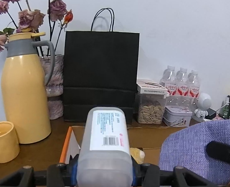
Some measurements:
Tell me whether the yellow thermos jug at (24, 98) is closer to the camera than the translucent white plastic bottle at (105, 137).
No.
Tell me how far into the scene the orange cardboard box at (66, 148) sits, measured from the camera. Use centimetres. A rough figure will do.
The orange cardboard box at (66, 148) sits about 27 cm away.
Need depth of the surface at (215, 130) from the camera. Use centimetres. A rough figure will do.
Roughly 15 cm.
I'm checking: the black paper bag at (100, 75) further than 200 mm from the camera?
Yes.
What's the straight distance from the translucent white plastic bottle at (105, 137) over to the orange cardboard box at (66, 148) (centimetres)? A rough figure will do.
roughly 19 cm
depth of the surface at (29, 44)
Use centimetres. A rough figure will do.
It's about 35 cm away.
